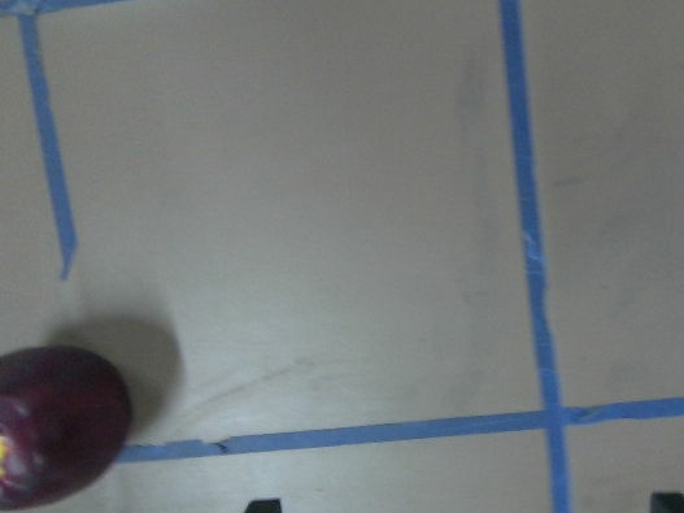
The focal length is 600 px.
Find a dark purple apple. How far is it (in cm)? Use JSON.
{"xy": [65, 404], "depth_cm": 29.1}
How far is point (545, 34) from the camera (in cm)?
28.8
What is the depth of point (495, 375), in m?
0.313
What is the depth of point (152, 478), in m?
0.335
